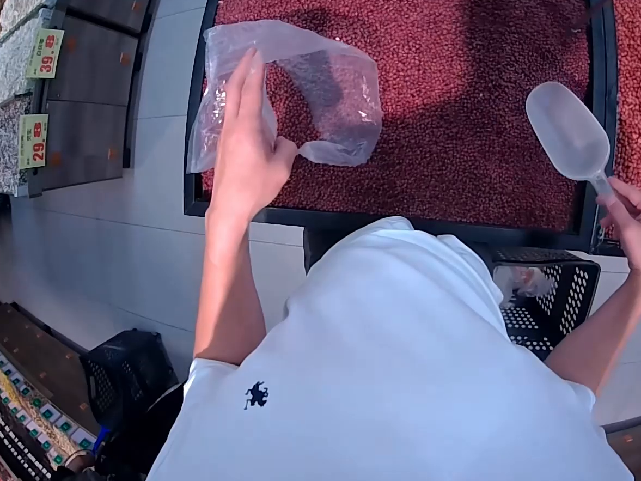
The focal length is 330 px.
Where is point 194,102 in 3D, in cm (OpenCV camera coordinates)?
(-26.4, -26.7, 59.5)

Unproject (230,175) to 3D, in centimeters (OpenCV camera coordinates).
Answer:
(-8.7, -5.9, 30.5)

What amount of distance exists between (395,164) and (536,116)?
0.793ft

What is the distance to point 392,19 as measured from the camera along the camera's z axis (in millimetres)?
385

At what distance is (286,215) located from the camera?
60.5 centimetres

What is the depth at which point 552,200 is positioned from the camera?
1.636ft

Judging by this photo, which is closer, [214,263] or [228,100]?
[228,100]

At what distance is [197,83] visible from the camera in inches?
23.26

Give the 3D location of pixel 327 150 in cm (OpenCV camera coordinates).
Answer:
(0.8, -12.8, 46.7)

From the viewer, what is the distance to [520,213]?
513 mm

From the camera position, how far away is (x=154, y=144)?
6.119 ft

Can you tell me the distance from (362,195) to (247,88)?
1.013 ft

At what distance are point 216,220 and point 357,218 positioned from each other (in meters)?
0.314

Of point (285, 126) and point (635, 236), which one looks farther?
point (285, 126)

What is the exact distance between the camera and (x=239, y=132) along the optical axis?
29.8 cm

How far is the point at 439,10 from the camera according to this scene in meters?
0.369

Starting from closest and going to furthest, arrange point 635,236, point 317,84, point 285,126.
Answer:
point 635,236, point 317,84, point 285,126

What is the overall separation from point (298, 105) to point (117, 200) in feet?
6.998

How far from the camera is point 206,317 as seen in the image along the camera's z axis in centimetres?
37.1

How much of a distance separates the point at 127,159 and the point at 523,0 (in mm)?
2320

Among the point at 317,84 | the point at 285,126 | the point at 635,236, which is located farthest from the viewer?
the point at 285,126

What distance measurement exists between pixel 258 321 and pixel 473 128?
0.422 m
